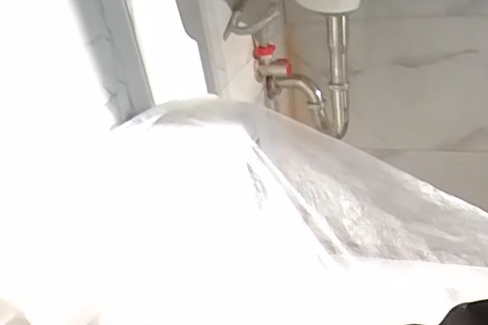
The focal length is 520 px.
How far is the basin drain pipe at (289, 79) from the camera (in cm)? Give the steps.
Opposite edges: (338, 14), (338, 139)
True size ≈ 24.0 cm
Apparent size = 139 - 14 = 125 px
Depth = focal length × true size / apparent size = 520 × 24.0 / 125 = 99.8 cm
